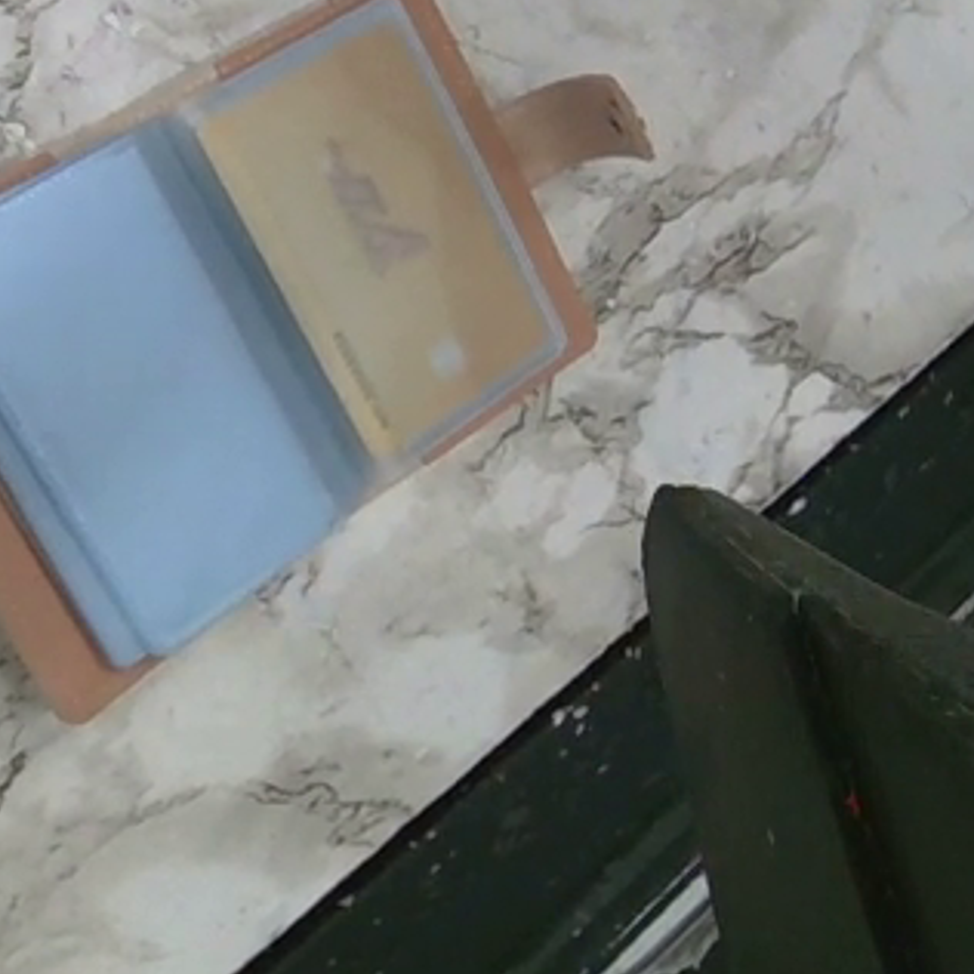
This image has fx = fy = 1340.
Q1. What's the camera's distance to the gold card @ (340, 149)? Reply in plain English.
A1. The camera sees the gold card @ (340, 149) at a depth of 299 mm.

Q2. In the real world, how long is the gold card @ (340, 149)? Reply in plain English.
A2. The length of the gold card @ (340, 149) is about 93 mm.

